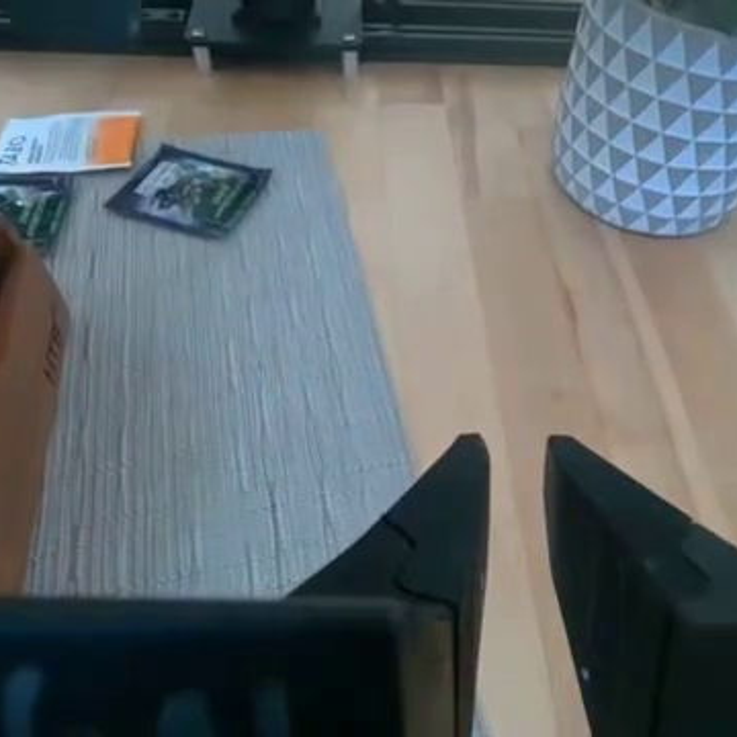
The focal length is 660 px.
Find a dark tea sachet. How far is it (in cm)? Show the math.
Location: (191, 193)
Edge pixels: (132, 178), (249, 206)
Apparent span = √((249 - 132)² + (206 - 178)²) = 120 px
True span ≈ 7.5 cm
Depth = focal length × true span / apparent span = 660 × 7.5 / 120 = 41.2 cm
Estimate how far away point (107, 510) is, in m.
0.27
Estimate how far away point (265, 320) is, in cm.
34.1
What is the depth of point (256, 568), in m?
0.26
